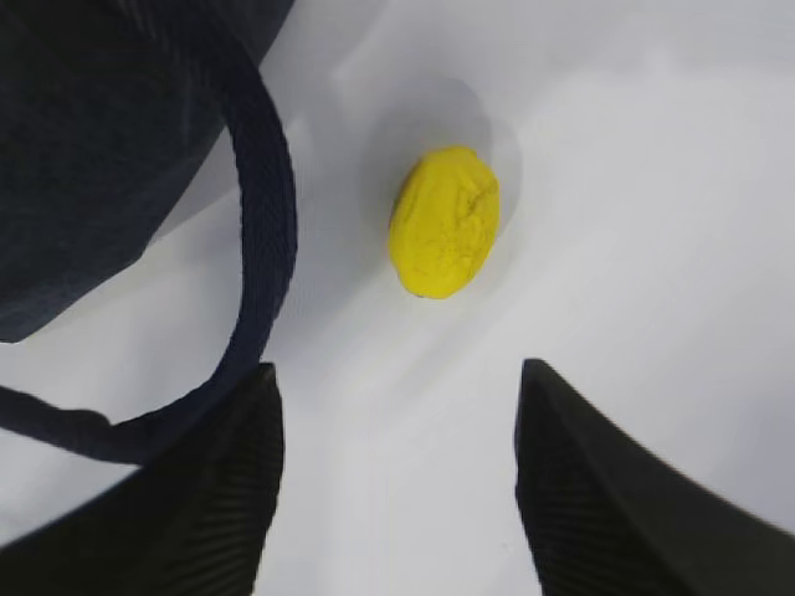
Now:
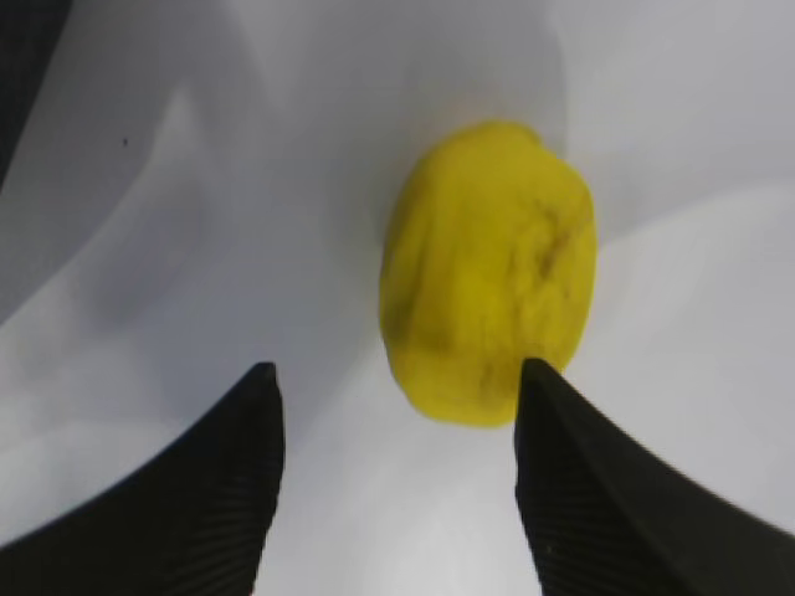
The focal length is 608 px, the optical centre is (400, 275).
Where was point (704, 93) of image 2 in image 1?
[551, 184]
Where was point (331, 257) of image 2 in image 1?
[369, 254]
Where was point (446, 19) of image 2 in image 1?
[432, 144]
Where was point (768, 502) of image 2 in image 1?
[604, 410]
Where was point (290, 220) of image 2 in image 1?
[350, 234]
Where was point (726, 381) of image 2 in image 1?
[573, 333]
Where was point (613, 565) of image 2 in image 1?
on the gripper
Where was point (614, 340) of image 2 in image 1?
[514, 306]
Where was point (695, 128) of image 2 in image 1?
[547, 199]
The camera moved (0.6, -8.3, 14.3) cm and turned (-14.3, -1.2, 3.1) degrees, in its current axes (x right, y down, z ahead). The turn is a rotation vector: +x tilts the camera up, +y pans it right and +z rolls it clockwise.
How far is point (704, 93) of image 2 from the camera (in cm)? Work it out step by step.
Match in image 1: (551, 184)
Lens distortion: small
Without the rotation = (551, 184) rotated by (14.3, 1.2, -3.1) degrees = (567, 9)
Disparity in x = 567 - 704 = -137 px
Pixels from centre = 567 - 400 = 167 px
Depth = (focal length * move right - pixels from centre * move ahead) / disparity = (608 * 0.6 - 167 * 14.3) / (-137) = (364.8 - 2388.1) / (-137) = -2023.3 / (-137) = 14.8 cm
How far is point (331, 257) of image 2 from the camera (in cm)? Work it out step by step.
Match in image 1: (369, 254)
Lens distortion: small
Without the rotation = (369, 254) rotated by (14.3, 1.2, -3.1) degrees = (375, 99)
Disparity in y = 99 - 257 = -158 px
Pixels from centre = 99 - 275 = -176 px
Depth = (focal length * move down - pixels from centre * move ahead) / disparity = (608 * (-8.3) - (-176) * 14.3) / (-158) = (-5046.4 - (-2516.8)) / (-158) = -2529.6 / (-158) = 16.0 cm
